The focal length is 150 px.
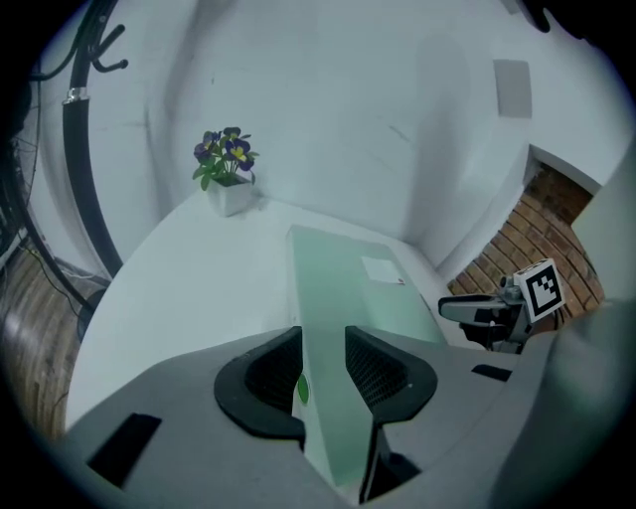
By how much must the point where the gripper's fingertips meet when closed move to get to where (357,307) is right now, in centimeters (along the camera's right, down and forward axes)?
(3.7, 1.3, 6.8)

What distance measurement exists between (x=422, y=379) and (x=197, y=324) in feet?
0.617

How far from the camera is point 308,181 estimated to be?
371mm

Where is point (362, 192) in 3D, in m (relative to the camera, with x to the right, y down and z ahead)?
(0.120, -0.180, 0.415)

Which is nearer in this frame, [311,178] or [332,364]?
[332,364]

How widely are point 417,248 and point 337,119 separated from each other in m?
0.570

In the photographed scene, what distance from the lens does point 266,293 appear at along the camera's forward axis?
186 mm

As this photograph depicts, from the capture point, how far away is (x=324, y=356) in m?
0.125

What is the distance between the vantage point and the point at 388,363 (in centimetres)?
6.2

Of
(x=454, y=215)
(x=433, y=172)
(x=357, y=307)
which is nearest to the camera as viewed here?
(x=357, y=307)

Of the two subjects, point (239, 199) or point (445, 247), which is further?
point (445, 247)

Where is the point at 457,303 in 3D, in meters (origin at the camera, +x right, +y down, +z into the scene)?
(0.193, 0.071, 0.164)

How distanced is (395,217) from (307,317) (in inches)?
18.97

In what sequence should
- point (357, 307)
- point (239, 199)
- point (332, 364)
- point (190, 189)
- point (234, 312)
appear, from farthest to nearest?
1. point (190, 189)
2. point (239, 199)
3. point (357, 307)
4. point (234, 312)
5. point (332, 364)

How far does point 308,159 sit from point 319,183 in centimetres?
6.9

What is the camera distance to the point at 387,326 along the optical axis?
172 millimetres

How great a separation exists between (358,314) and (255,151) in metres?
0.391

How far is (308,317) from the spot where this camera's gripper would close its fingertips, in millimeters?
44

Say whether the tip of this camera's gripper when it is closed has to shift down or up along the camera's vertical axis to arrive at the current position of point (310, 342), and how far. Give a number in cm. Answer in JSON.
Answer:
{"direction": "down", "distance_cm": 2.9}

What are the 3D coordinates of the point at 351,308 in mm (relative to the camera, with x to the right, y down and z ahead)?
(36, 66, 174)

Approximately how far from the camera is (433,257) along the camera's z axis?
0.527 m

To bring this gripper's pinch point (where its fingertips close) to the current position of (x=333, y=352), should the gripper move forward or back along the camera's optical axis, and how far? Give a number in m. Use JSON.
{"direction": "forward", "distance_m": 0.027}

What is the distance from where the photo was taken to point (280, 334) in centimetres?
9.6

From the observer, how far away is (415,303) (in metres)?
0.225

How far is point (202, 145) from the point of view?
0.167 meters

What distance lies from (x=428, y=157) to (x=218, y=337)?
0.633 meters

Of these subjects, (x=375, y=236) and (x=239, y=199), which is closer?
(x=239, y=199)
